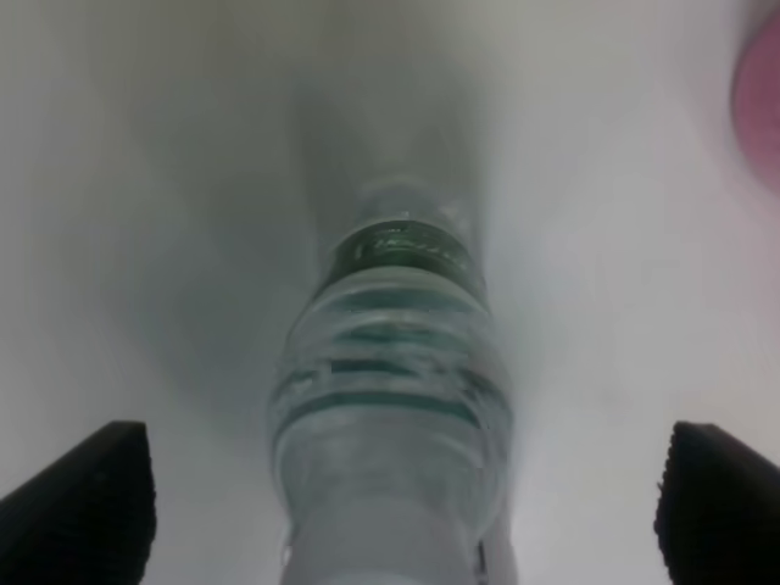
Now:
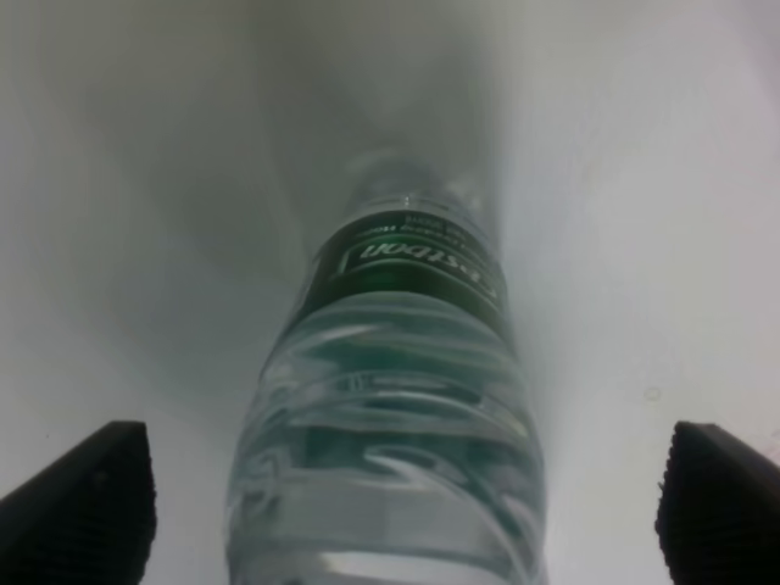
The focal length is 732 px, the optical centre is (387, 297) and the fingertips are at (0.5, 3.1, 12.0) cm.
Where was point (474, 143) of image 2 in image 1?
[463, 174]
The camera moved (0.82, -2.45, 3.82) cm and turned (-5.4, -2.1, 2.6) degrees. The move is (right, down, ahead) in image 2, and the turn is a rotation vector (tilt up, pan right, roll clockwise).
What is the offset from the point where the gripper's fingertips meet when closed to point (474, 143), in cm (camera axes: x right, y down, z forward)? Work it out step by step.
In image 1: (463, 174)
Lens distortion: small
With the camera's turn undone = (463, 174) rotated by (5.4, 2.1, -2.6) degrees = (485, 97)
Disparity in y = 97 - 143 = -46 px
Pixels from centre = 97 - 297 = -200 px
Depth = (focal length × move down - pixels from centre × move ahead) / disparity = (732 × (-2.45) - (-200) × 3.82) / (-46) = (-1793.4 - (-764)) / (-46) = -1029.4 / (-46) = 22.4 cm
Right of the camera = (x - centre x) × depth / focal length = (474 - 387) × 22.4 / 732 = 2.7 cm
Down from the camera = (y - centre y) × depth / focal length = (143 - 297) × 22.4 / 732 = -4.7 cm
From the fingertips = (right, down, depth) - fingertips = (2.7, -4.7, 22.4) - (0.5, 3.1, 12.0) = (2.2, -7.8, 10.4) cm
Would closing now pinch that exact spot? no
